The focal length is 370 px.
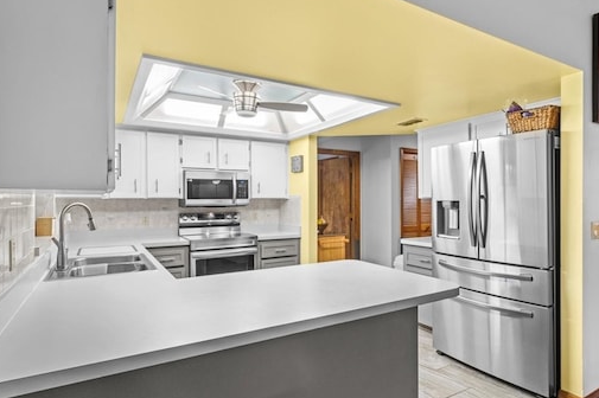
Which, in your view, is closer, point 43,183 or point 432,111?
point 43,183

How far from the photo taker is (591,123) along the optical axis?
2.37m

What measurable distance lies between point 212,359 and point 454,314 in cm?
232

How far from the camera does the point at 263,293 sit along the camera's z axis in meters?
1.51

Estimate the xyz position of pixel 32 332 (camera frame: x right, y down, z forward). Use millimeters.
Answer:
(-788, 394, 1100)

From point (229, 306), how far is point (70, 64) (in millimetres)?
917

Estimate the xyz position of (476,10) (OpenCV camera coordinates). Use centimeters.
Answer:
(84, -90, 176)

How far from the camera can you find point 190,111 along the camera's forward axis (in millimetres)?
3950

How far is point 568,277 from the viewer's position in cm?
234

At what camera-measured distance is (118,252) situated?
3.04 meters

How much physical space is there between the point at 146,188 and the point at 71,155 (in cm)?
303

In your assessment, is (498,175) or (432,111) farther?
(432,111)

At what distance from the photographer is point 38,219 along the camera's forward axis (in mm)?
2335

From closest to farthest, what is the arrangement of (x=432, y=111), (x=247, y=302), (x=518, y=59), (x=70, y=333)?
(x=70, y=333) < (x=247, y=302) < (x=518, y=59) < (x=432, y=111)

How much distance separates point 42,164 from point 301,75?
1.65 m

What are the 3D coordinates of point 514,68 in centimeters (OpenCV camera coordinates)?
(130, -79, 224)

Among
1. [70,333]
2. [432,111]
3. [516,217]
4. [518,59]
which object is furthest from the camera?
[432,111]

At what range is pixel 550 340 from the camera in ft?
7.70

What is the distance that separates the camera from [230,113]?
13.3 ft

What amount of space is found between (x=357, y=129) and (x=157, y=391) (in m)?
3.40

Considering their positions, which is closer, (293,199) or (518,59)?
(518,59)

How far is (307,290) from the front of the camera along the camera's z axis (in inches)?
60.5

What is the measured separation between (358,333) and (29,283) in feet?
4.63
